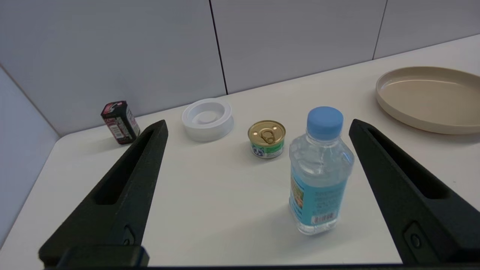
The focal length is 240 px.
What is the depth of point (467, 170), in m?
0.366
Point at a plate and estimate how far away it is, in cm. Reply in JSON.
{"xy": [427, 95], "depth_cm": 50.0}
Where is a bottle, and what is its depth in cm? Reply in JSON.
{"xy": [322, 158], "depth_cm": 23.6}
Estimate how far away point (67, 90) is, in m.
0.504
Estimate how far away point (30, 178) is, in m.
0.451
